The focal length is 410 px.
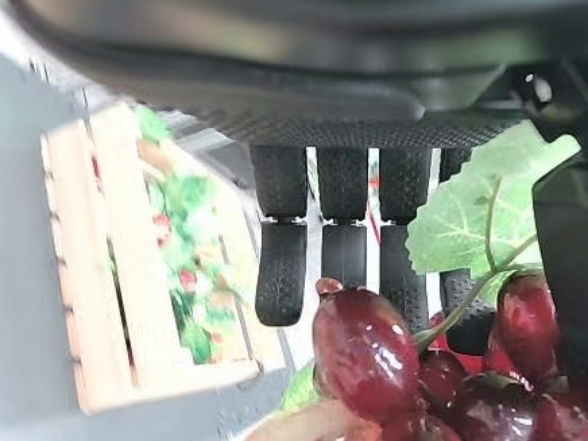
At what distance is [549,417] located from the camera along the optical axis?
69 millimetres

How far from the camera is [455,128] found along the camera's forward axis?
0.069 m

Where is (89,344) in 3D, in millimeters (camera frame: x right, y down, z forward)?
(-245, 154, 535)

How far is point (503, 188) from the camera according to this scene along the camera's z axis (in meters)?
0.098

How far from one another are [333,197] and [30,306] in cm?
52.3

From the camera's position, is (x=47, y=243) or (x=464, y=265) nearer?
(x=464, y=265)

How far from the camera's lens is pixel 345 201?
0.432ft

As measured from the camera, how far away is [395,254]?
12.6cm

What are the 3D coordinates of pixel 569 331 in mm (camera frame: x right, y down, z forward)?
(53, 21, 70)

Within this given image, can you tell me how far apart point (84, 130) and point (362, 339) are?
68.1 cm

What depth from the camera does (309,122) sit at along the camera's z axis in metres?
0.081

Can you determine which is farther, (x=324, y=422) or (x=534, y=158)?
(x=534, y=158)

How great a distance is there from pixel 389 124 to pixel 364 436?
0.181ft

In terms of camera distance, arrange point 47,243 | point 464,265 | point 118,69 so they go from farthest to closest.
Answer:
point 47,243 > point 464,265 > point 118,69

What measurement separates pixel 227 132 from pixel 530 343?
0.251ft

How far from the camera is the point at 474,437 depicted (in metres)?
0.071

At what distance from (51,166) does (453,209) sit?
0.663 metres

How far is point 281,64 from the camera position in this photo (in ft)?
0.179

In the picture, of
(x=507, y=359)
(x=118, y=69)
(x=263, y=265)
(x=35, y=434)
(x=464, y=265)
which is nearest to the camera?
(x=118, y=69)

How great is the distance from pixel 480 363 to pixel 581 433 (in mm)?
29

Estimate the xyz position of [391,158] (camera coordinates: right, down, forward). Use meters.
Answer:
(0.028, -0.018, 0.118)

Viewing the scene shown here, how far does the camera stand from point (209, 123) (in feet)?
0.271
